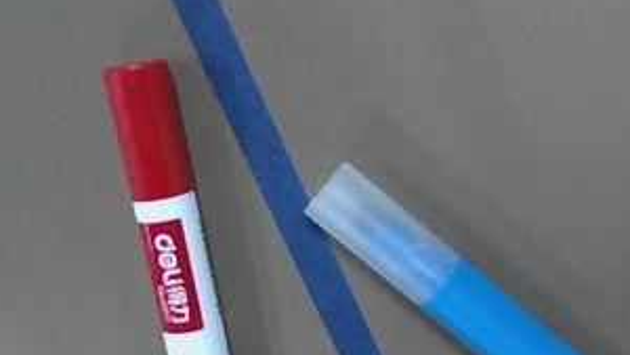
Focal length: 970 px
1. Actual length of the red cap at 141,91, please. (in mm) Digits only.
30
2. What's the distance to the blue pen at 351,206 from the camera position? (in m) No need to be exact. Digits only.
0.22
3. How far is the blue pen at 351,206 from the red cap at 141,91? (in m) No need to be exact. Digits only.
0.05
